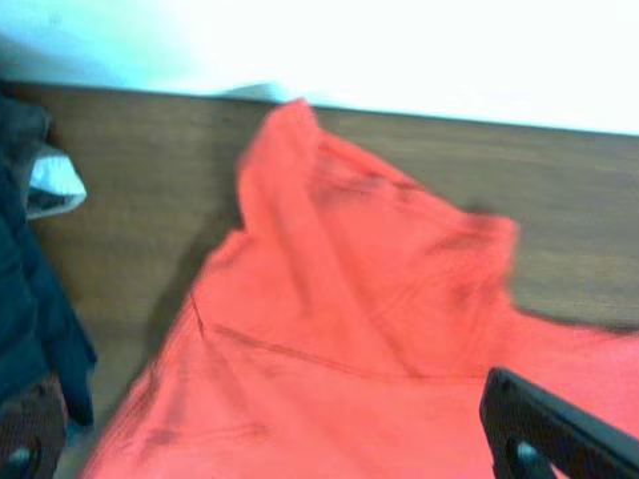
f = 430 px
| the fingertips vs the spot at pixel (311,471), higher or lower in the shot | higher |
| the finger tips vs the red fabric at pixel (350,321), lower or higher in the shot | lower |
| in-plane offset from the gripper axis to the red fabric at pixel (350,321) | 47 mm to the right, then 89 mm down |
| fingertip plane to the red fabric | 145 mm |
